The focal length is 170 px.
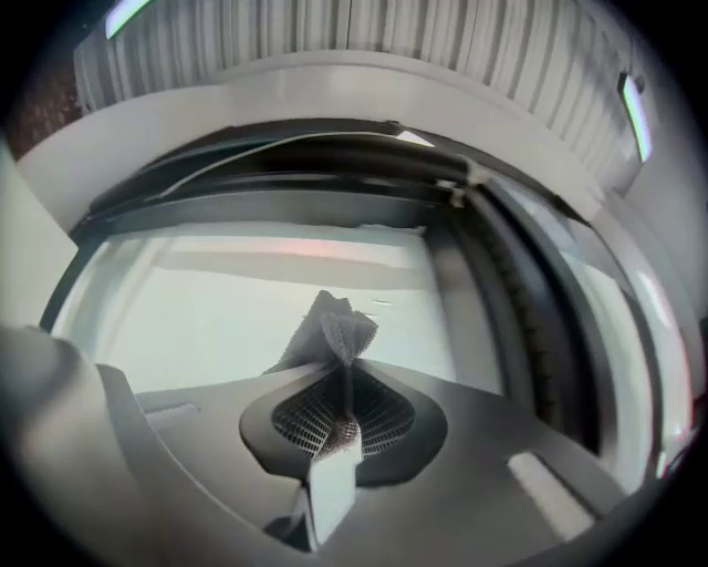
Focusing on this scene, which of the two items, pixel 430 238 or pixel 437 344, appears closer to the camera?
pixel 437 344

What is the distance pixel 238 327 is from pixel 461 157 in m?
0.32

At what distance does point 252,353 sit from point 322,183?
17.6cm

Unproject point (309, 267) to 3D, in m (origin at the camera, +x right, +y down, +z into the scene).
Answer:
(-0.051, -0.015, 0.186)

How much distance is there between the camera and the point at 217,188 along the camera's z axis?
14.1 centimetres

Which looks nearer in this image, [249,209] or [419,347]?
[419,347]

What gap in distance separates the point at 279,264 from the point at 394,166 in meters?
0.17

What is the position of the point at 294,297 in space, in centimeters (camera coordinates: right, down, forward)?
(-6.0, 1.7, 16.4)

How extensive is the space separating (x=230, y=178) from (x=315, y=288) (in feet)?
0.51

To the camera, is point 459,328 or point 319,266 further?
point 319,266

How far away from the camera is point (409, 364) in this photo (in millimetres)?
135

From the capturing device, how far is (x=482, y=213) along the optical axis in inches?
5.65

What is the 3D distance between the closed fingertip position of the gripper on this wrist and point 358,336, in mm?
19

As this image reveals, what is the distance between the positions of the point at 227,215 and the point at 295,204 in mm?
106

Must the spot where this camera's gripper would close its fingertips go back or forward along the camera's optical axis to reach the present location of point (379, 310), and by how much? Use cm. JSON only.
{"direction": "forward", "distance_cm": 5.6}

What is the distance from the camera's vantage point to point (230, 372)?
116mm

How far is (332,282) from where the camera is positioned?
0.18 metres

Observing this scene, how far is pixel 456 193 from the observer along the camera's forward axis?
0.16 metres

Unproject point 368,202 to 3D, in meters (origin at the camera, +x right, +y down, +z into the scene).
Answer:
(0.017, -0.088, 0.176)

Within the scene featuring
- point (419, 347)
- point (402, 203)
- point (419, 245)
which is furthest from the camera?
point (419, 245)

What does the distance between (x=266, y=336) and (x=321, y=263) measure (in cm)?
9.8

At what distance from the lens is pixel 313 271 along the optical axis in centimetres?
18.3

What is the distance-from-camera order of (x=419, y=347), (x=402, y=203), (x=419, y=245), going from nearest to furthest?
(x=419, y=347), (x=402, y=203), (x=419, y=245)

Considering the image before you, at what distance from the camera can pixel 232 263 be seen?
0.18 meters

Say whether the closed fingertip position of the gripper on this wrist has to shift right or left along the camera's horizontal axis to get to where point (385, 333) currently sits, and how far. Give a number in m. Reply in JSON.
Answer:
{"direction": "right", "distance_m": 0.037}

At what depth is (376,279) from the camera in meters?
0.18

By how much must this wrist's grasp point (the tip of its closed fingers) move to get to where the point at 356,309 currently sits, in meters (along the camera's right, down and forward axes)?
(0.010, -0.025, 0.055)
